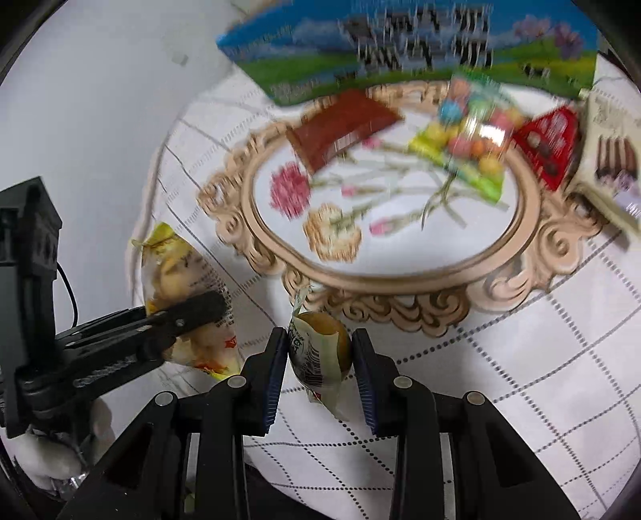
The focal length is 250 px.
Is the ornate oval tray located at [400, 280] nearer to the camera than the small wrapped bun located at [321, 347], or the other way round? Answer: the small wrapped bun
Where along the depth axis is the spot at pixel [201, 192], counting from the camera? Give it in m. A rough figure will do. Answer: 0.27 m
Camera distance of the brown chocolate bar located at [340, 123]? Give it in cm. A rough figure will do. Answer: 19 cm
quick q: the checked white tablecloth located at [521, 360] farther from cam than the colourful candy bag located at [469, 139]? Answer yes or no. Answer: no
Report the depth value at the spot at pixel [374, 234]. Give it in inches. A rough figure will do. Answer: 7 in
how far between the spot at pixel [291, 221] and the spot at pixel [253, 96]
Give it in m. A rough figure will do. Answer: 0.19 m
